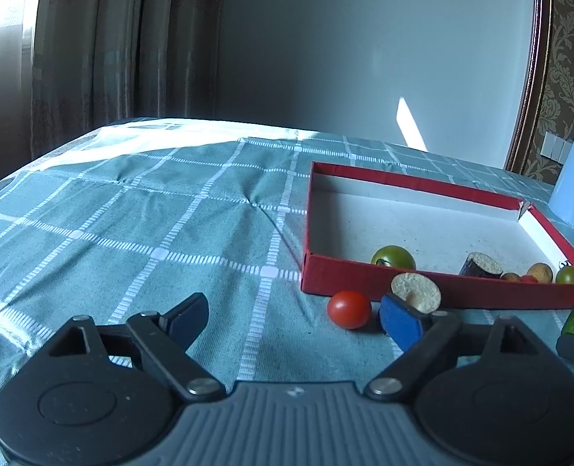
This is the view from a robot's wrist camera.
* **distance from camera to the spot at pixel (378, 131):** 1.071m.
* **depth of the spot at pixel (304, 64):** 1.045m.
* **the spot at pixel (389, 321)–the spot at pixel (295, 97) distance:** 1.135m.
